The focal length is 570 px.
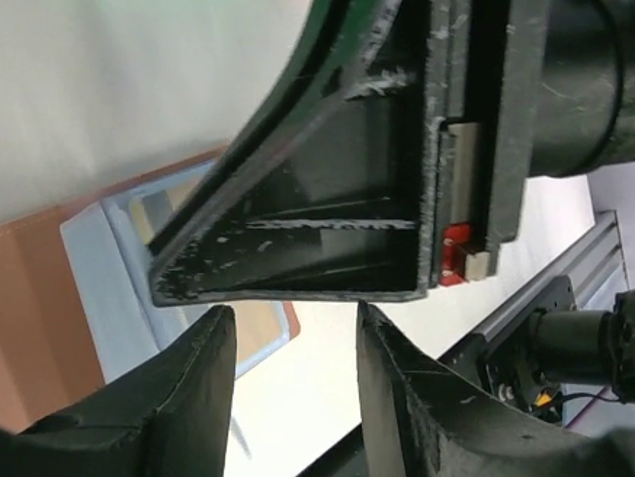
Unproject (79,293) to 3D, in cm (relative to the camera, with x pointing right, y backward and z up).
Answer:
(-9.0, -21.0, -2.1)

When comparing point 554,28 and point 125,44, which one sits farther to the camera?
point 125,44

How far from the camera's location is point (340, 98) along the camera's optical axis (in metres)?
0.140

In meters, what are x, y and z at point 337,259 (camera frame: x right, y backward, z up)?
(0.006, -0.170, -0.006)

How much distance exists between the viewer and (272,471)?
283 millimetres

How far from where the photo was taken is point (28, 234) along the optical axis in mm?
202

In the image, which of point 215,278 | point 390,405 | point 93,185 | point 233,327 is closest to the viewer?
point 390,405

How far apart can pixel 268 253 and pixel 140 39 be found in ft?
0.455

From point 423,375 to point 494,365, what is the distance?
1.235 feet

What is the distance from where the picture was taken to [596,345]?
1.480 feet

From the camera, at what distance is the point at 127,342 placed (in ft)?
0.710

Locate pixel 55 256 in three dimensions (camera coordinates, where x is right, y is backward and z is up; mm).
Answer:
(-99, -209, -7)

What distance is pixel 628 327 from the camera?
0.430 meters

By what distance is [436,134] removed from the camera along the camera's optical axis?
5.72 inches

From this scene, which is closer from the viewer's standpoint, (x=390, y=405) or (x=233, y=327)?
(x=390, y=405)

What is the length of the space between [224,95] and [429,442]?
241 millimetres

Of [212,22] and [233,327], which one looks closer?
[233,327]

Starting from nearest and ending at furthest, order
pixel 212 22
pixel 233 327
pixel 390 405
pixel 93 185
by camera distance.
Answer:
pixel 390 405, pixel 233 327, pixel 93 185, pixel 212 22

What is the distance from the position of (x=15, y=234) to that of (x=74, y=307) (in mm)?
35

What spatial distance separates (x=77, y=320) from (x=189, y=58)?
0.131m

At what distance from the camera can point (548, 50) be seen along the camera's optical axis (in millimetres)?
152

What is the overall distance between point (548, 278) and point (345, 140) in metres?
0.455

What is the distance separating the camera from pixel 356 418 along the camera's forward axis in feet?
1.098
